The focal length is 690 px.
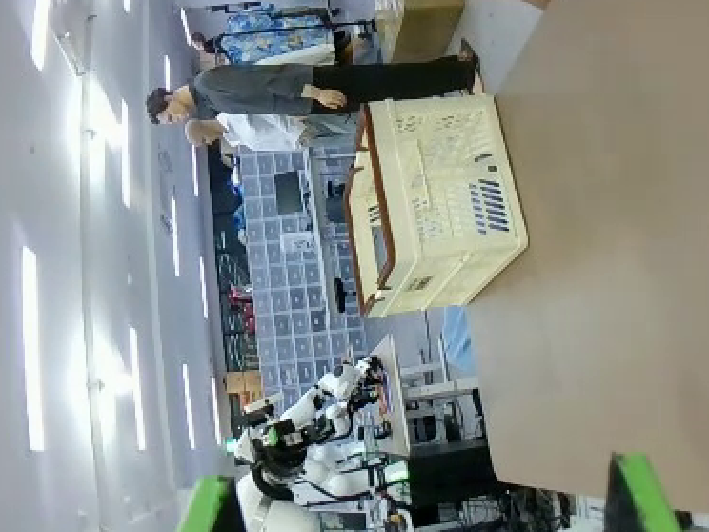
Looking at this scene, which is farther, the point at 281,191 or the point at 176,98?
the point at 281,191

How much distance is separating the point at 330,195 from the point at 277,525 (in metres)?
4.838

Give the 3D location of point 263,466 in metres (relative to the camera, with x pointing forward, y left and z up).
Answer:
(1.227, 0.168, -0.367)

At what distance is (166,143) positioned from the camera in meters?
5.701

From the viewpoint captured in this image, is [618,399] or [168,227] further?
[168,227]

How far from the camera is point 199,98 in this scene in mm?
3087

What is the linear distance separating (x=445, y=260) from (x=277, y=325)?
477.3cm

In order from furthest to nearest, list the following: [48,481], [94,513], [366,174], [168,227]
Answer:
[168,227] → [94,513] → [48,481] → [366,174]

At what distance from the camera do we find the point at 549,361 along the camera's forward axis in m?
0.904

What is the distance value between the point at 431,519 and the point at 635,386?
2787 mm

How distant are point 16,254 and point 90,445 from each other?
4.299 ft

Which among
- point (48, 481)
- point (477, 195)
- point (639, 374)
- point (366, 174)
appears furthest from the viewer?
point (48, 481)

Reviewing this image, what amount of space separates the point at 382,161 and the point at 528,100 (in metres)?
0.215

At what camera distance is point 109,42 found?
499.0 cm

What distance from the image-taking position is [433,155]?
3.118ft

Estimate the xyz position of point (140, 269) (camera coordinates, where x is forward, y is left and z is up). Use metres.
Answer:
(5.458, 1.750, -0.032)

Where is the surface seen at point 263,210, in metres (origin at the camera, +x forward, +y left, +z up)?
(5.844, 0.773, 0.470)

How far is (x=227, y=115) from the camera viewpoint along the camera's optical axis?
128.49 inches

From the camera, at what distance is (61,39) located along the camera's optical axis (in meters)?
4.054

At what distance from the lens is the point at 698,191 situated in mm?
517

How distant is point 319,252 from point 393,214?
4885 mm

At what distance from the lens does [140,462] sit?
470.4 cm

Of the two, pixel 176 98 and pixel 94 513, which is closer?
pixel 176 98
